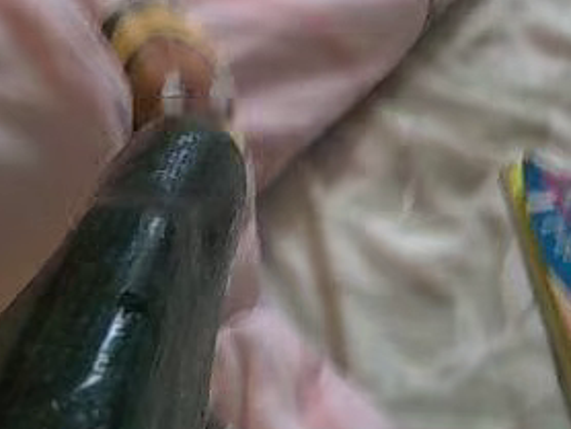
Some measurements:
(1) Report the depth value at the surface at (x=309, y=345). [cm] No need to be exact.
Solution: 30
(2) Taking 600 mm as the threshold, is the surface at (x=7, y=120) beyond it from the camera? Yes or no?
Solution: no
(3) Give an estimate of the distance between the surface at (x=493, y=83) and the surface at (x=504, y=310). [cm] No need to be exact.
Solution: 15
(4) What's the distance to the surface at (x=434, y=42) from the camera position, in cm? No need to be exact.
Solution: 44
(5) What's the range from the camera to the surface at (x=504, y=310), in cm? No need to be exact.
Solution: 34
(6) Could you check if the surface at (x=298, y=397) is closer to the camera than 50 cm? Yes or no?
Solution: yes
